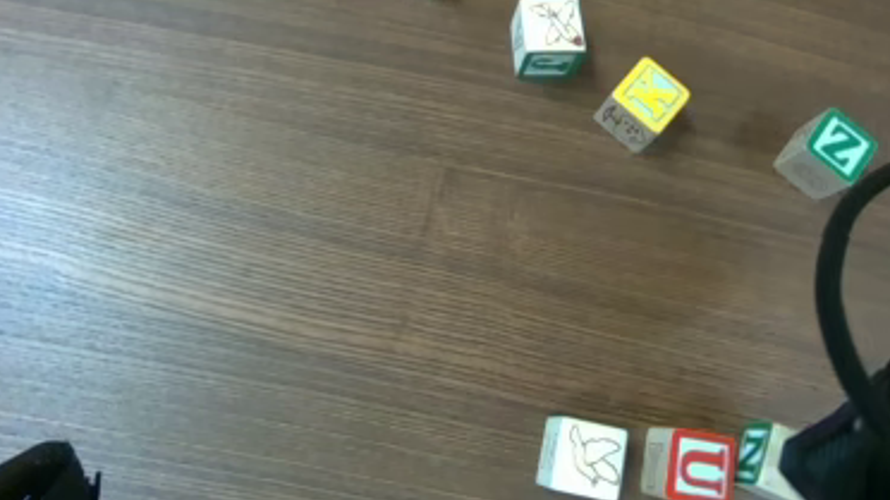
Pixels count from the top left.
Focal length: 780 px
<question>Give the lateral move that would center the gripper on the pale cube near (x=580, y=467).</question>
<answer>right by 48 millimeters</answer>
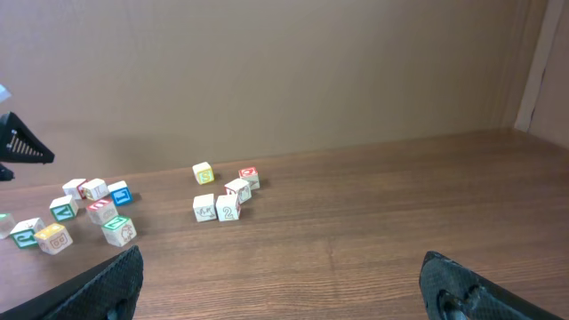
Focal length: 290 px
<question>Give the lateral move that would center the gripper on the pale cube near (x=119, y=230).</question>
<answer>left by 232 millimeters</answer>
